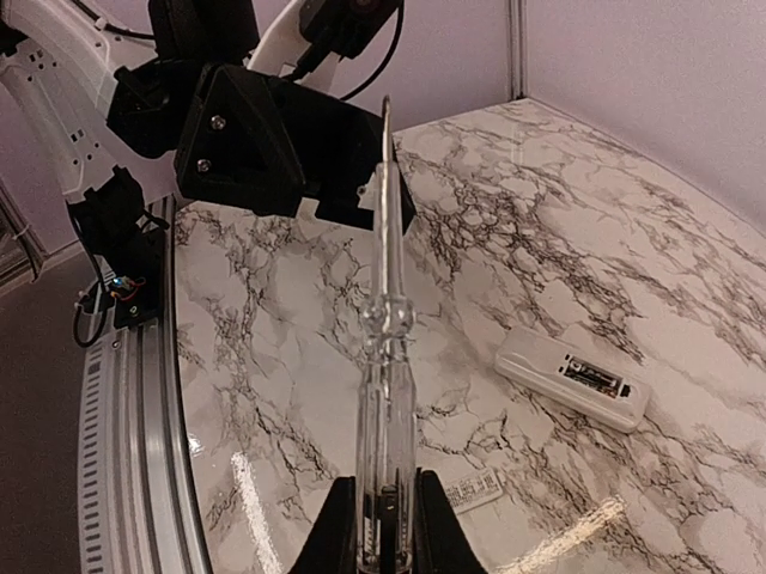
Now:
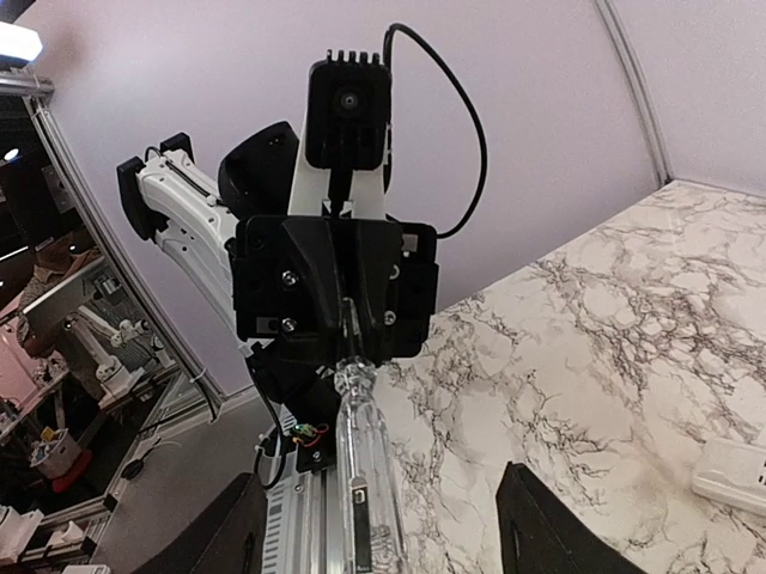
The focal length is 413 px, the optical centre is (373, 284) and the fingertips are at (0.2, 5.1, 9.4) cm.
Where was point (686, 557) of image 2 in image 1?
[486, 430]
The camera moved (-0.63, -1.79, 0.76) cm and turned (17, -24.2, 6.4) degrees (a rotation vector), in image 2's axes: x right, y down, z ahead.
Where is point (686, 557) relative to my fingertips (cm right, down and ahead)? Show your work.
Match in image 1: (486, 430)
Lens distortion: too large to triangulate
Estimated depth ≈ 17.9 cm
Right of the camera ≈ 21.1 cm
Down from the camera ≈ 18.5 cm
Offset = (right, down, depth) − fingertips = (21.1, 18.5, 17.9) − (0.2, 5.1, 9.4) = (20.9, 13.4, 8.5) cm
Would closing now pinch that exact spot? no
